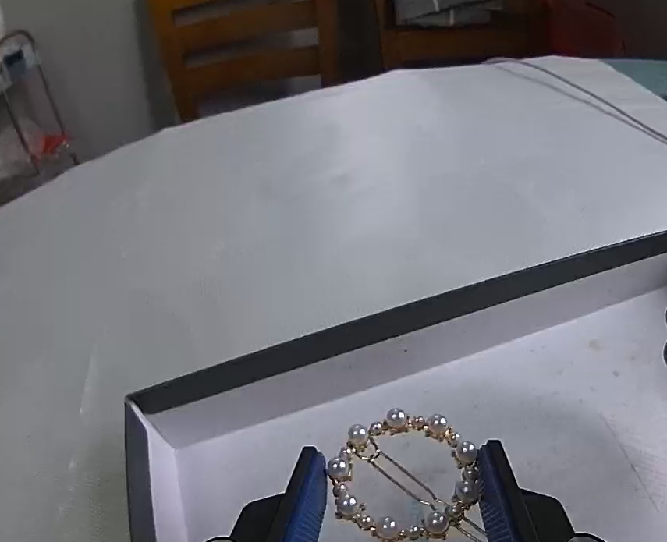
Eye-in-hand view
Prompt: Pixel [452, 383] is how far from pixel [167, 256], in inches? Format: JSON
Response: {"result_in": 7.7}

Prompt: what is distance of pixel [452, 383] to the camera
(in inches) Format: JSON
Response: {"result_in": 7.5}

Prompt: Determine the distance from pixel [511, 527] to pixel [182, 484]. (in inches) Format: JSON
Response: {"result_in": 5.6}

